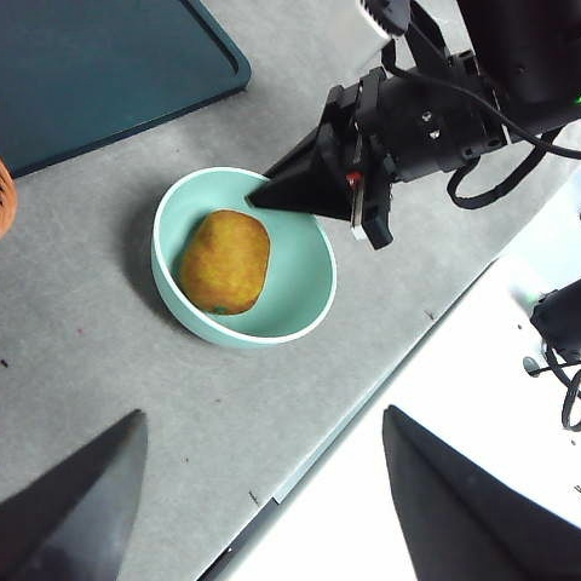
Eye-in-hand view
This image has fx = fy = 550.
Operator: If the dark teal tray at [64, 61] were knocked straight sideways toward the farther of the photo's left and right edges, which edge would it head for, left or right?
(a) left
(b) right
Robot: (b) right
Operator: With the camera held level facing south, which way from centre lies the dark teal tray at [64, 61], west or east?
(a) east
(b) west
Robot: (a) east
